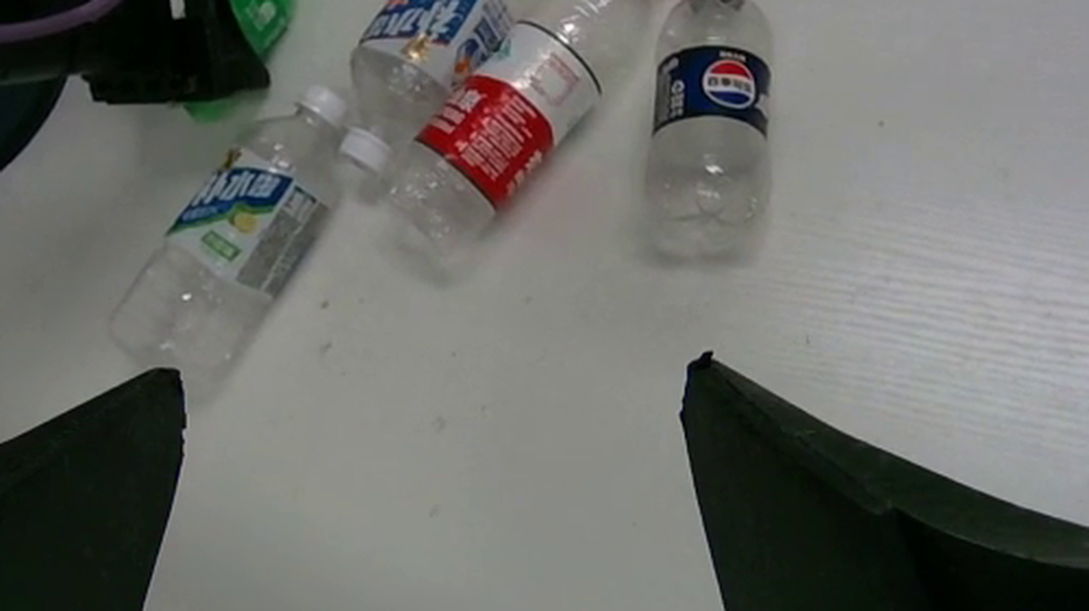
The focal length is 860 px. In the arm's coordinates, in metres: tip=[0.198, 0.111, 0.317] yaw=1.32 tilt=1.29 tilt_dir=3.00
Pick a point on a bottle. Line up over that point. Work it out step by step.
Bottle: at (572, 48)
Going straight down, the gripper lands at: (687, 537)
Offset right in the image ~ -0.024 m
Offset up in the image ~ 0.242 m
Image right, in the arm's axes = (cos(yaw), sin(yaw)) = (cos(1.32), sin(1.32)) = (0.248, 0.969)
Image up, in the arm's axes = (-sin(yaw), cos(yaw)) = (-0.969, 0.248)
Move = offset right * image right + offset up * image up = -0.024 * (0.248, 0.969) + 0.242 * (-0.969, 0.248) = (-0.240, 0.037) m
Target = tip + move = (0.198, 0.111) + (-0.240, 0.037) = (-0.042, 0.148) m
Distance to move = sqrt((-0.240)**2 + 0.037**2) = 0.243 m
Lined up already (within 0.02 m)? 0.243 >= 0.02, so no
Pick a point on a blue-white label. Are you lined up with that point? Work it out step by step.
Blue-white label: at (703, 81)
Going straight down, the gripper lands at: (687, 537)
Offset right in the image ~ 0.040 m
Offset up in the image ~ 0.202 m
Image right, in the arm's axes = (cos(yaw), sin(yaw)) = (cos(1.32), sin(1.32)) = (0.248, 0.969)
Image up, in the arm's axes = (-sin(yaw), cos(yaw)) = (-0.969, 0.248)
Move = offset right * image right + offset up * image up = 0.040 * (0.248, 0.969) + 0.202 * (-0.969, 0.248) = (-0.186, 0.089) m
Target = tip + move = (0.198, 0.111) + (-0.186, 0.089) = (0.012, 0.200) m
Distance to move = sqrt((-0.186)**2 + 0.089**2) = 0.206 m
Lined up (within 0.02 m)? 0.206 >= 0.02, so no
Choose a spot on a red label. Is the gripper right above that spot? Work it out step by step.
Red label: at (490, 133)
Going straight down, the gripper lands at: (687, 537)
Offset right in the image ~ -0.069 m
Offset up in the image ~ 0.198 m
Image right, in the arm's axes = (cos(yaw), sin(yaw)) = (cos(1.32), sin(1.32)) = (0.248, 0.969)
Image up, in the arm's axes = (-sin(yaw), cos(yaw)) = (-0.969, 0.248)
Move = offset right * image right + offset up * image up = -0.069 * (0.248, 0.969) + 0.198 * (-0.969, 0.248) = (-0.209, -0.018) m
Target = tip + move = (0.198, 0.111) + (-0.209, -0.018) = (-0.011, 0.093) m
Distance to move = sqrt((-0.209)**2 + (-0.018)**2) = 0.210 m
Lined up (within 0.02 m)? 0.210 >= 0.02, so no
